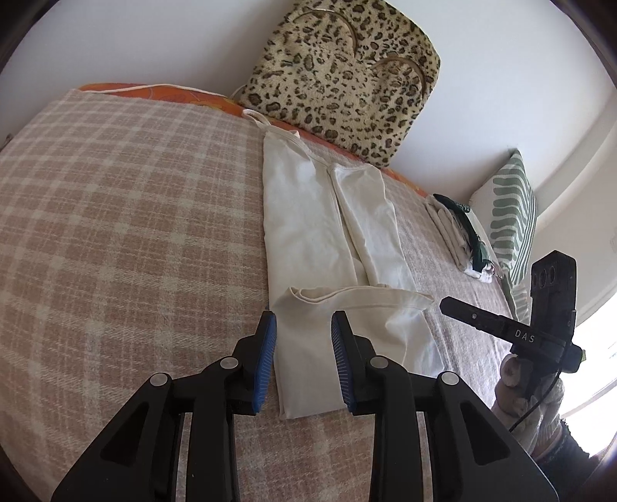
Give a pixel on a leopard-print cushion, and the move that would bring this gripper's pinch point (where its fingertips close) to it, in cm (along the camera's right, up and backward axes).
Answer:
[339, 77], offset (6.8, 38.2, -23.3)

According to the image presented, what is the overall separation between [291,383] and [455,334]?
0.269m

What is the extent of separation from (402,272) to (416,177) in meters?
0.561

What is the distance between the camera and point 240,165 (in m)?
0.252

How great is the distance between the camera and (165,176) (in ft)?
0.627

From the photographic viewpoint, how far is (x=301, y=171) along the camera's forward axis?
0.905 ft

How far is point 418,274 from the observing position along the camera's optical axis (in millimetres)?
311

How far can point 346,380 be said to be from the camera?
7.3 centimetres

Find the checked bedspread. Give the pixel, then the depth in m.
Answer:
[116,232], 0.138 m

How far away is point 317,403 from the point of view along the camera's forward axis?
14.1cm

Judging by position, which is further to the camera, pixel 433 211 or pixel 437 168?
pixel 437 168

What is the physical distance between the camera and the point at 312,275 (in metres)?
0.206

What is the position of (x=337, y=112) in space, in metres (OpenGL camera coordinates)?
(0.065, 0.285, -0.409)

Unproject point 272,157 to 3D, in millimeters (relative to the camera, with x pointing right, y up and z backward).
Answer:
(-39, 121, -272)

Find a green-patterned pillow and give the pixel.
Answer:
(509, 224)

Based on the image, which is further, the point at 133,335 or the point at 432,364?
the point at 432,364

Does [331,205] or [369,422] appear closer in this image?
[369,422]

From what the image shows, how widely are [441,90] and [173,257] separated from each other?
70.5 centimetres

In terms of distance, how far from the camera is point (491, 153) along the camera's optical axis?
62.6 cm

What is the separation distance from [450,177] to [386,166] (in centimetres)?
39.4
